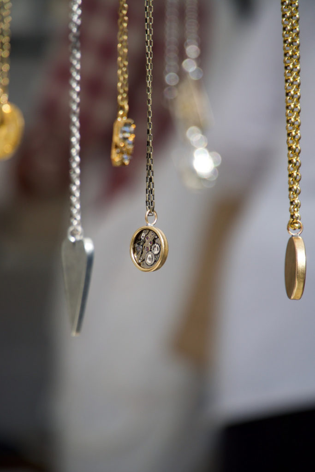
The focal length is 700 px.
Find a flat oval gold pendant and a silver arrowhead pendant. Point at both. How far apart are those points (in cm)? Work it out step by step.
Flat oval gold pendant: at (295, 268), depth ≈ 18.0 cm
Silver arrowhead pendant: at (76, 278), depth ≈ 21.4 cm
Gap across the image ≈ 6.1 cm
Depth gap = 21.4 - 18.0 = 3.4 cm
Distance = √(gap across the image² + depth gap²) = √(6.1² + 3.4²) = 7.0 cm
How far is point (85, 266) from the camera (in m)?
0.21
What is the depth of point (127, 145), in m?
0.21
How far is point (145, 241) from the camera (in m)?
0.19
